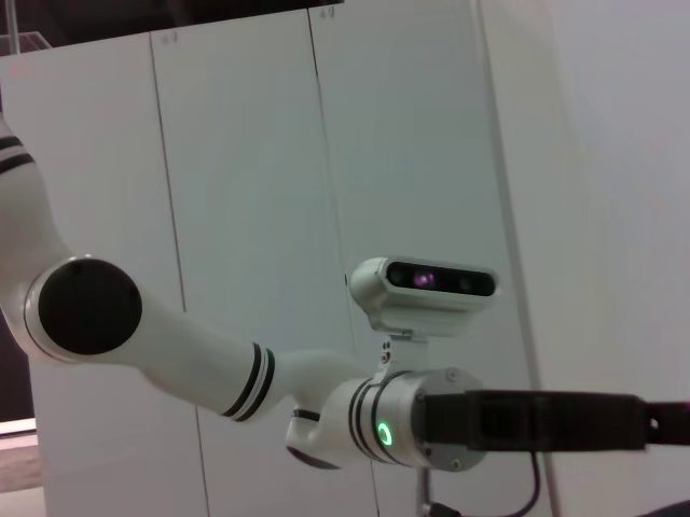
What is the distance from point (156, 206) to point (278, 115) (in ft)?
1.10

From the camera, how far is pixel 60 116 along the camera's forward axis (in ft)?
4.82

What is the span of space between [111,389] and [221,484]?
12.04 inches

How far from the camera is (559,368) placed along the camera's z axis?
1201 mm

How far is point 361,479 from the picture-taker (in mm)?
1339

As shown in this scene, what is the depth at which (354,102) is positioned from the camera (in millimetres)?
1463

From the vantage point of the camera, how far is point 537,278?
4.118ft

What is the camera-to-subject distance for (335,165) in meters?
1.45

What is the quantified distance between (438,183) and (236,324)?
0.54m

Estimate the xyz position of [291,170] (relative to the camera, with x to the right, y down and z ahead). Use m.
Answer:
(-0.135, -0.202, 1.451)

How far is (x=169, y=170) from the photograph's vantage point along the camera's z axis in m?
1.46

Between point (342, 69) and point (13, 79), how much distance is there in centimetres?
73.9

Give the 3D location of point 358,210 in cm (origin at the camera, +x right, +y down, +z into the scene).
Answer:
(1.4, -11.2, 143.5)

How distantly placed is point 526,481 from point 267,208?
789 millimetres

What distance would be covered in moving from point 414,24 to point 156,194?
0.69 metres

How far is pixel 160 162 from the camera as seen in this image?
57.42 inches

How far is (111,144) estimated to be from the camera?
1.46 meters

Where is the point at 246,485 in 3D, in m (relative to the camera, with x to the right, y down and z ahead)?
(-0.216, 0.458, 1.342)
